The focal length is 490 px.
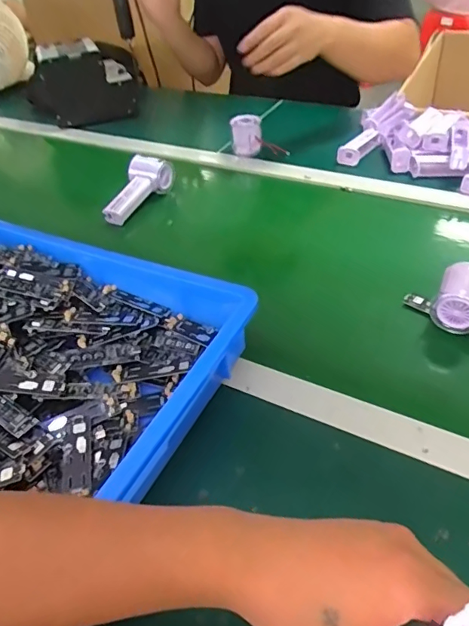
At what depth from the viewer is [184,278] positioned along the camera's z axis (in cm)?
55.8

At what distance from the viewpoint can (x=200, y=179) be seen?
1.354 m

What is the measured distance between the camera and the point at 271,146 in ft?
2.897

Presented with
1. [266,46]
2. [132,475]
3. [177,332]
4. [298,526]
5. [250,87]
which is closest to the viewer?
[298,526]

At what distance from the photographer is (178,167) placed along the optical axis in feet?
4.309

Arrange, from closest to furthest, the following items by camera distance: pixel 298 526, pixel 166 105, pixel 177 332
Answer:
pixel 298 526 < pixel 177 332 < pixel 166 105

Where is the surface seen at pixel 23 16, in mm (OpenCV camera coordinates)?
(-591, -832, 1371)

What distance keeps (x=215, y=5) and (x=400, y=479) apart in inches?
47.33

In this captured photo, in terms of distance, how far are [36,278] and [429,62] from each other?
127.7 centimetres

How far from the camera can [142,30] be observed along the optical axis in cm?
118.4

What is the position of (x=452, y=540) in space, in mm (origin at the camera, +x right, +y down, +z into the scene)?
(169, 176, 379)

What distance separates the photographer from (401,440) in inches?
17.64

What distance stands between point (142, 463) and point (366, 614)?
0.620ft

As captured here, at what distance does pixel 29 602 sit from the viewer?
0.261 meters

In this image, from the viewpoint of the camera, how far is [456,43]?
1.321 metres

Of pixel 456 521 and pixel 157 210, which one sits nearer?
pixel 456 521

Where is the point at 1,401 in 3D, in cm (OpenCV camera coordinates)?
(-22.2, 8.4, 46.7)

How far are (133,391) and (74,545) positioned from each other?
0.779 feet

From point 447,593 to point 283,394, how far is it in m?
0.269

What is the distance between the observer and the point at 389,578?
24.5cm

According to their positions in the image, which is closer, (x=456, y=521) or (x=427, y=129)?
(x=456, y=521)

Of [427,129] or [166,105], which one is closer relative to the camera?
[427,129]

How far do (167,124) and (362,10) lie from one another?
1.648 ft
